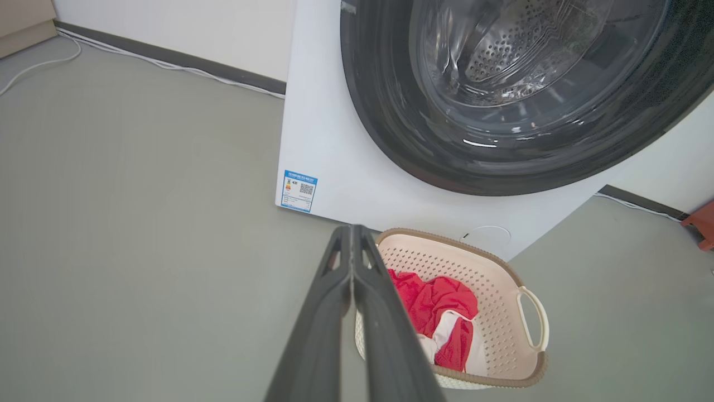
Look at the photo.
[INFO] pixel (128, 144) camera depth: 64.2 centimetres.
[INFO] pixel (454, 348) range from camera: 42.8 centimetres.
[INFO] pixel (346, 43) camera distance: 33.6 centimetres.
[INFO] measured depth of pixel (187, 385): 37.7 centimetres.
